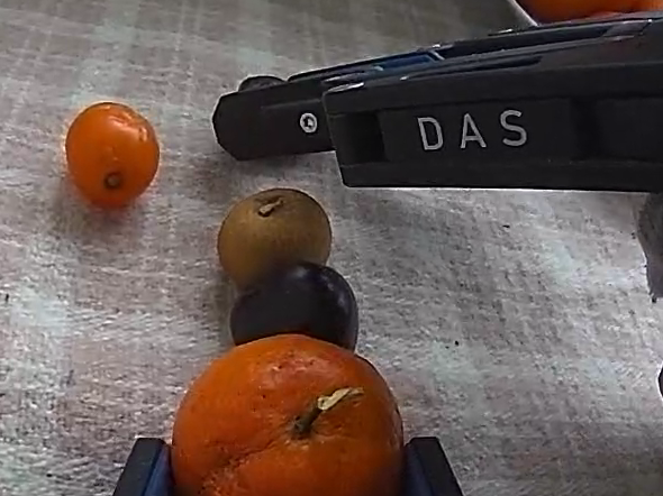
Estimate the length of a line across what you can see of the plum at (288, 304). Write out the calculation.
Actual size ≈ 2.5 cm
Endpoints: (233, 301), (357, 308)
Size in the image = √((357 - 233)² + (308 - 301)²) = 124 px
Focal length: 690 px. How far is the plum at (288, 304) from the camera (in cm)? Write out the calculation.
Distance from the camera = focal length × actual size / size in the image = 690 × 2.5 / 124 = 13.9 cm
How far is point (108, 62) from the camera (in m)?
0.205
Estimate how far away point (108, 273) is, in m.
0.153
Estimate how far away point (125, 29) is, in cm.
21.8
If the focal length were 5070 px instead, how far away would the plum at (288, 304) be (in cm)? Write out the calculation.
Distance from the camera = focal length × actual size / size in the image = 5070 × 2.5 / 124 = 102.2 cm
